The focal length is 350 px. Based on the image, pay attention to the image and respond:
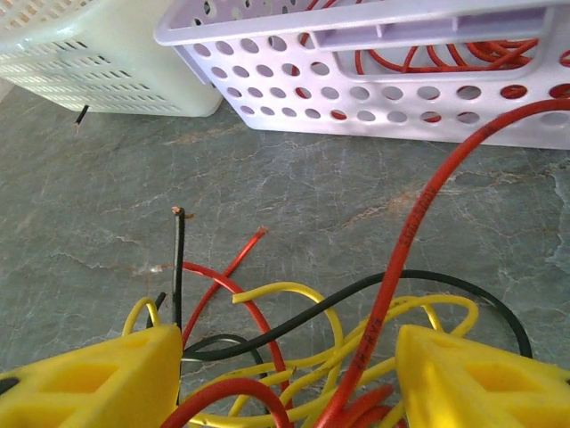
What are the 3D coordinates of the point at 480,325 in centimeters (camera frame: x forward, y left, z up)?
(12.9, -7.2, -4.3)

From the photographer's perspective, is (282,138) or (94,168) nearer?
(282,138)

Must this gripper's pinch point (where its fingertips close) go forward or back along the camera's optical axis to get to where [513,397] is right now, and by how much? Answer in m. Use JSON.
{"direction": "back", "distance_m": 0.035}

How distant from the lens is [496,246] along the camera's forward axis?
140 millimetres

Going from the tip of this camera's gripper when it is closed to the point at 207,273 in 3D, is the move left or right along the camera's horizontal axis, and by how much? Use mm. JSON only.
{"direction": "left", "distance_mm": 43}

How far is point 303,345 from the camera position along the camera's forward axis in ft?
0.497

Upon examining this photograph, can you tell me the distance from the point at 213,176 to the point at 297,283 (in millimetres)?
101

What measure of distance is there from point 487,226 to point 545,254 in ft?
0.073

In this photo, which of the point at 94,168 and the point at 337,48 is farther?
the point at 94,168

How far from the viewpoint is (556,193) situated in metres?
0.141

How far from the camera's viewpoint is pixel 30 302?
0.238 m

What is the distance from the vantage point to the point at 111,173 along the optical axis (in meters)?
0.275

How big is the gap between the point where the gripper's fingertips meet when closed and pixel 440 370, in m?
0.039

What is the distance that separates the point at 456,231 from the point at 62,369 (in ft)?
0.472

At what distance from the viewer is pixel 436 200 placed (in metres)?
0.159

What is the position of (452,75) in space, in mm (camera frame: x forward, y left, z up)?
(128, -61, 50)

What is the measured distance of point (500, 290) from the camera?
13.2 centimetres

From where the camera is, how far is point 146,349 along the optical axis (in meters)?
0.076

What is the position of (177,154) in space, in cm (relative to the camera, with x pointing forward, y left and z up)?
(25.2, 8.0, 4.1)

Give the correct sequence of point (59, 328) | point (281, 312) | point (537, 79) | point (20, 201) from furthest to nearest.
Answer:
point (20, 201) > point (59, 328) > point (281, 312) > point (537, 79)

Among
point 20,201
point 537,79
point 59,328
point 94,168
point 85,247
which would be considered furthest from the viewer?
point 20,201

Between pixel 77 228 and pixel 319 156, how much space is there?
0.623ft

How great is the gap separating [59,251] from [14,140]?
8.46 inches

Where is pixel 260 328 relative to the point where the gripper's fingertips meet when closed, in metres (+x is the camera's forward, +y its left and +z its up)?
(0.070, 0.014, -0.020)

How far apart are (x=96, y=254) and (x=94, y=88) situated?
119mm

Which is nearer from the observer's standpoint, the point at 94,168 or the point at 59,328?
the point at 59,328

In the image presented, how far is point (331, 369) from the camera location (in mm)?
138
